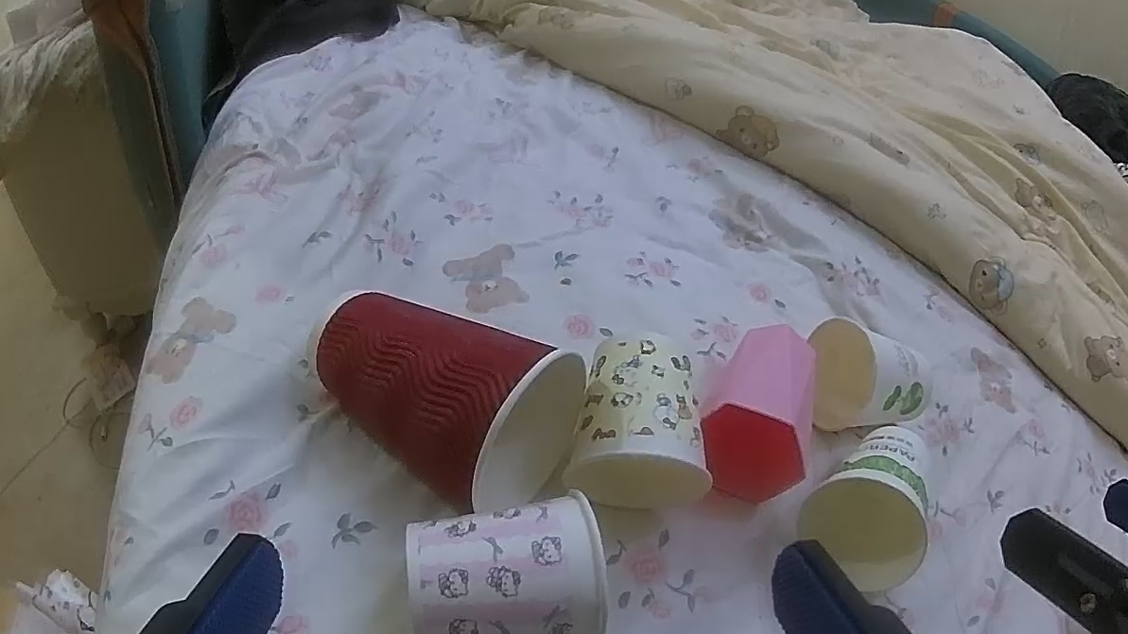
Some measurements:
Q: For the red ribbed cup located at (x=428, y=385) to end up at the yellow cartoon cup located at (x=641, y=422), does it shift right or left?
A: right
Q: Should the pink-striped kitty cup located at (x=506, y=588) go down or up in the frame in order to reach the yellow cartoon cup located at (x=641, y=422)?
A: up
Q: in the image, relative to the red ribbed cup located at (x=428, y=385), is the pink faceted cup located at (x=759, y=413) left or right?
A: right
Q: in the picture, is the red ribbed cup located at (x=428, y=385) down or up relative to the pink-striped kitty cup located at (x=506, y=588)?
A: up
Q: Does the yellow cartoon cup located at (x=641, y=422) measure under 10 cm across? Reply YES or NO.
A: YES
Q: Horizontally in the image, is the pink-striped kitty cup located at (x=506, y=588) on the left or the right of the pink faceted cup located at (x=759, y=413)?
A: left
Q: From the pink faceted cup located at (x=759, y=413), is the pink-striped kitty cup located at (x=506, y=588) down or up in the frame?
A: down
